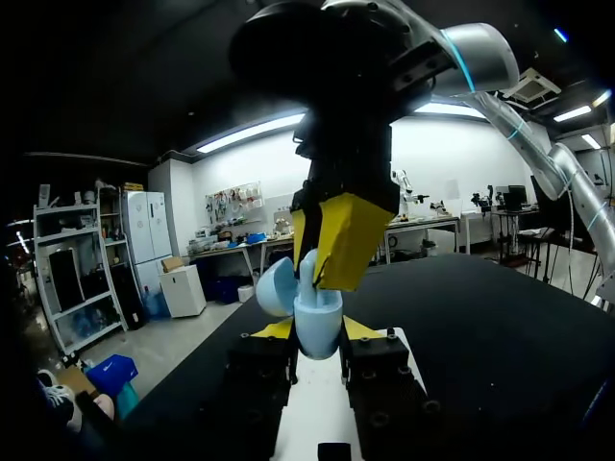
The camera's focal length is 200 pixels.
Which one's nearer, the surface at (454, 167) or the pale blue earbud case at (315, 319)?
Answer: the pale blue earbud case at (315, 319)
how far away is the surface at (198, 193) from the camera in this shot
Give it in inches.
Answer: approx. 128.7 in
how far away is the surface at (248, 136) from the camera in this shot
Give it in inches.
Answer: approx. 117.2 in
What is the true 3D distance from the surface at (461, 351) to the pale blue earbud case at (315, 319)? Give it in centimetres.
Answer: approx. 22.3 cm
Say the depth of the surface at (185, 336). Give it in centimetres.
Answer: approx. 161.4 cm
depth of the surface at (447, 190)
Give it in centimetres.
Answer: approx. 258.9 cm
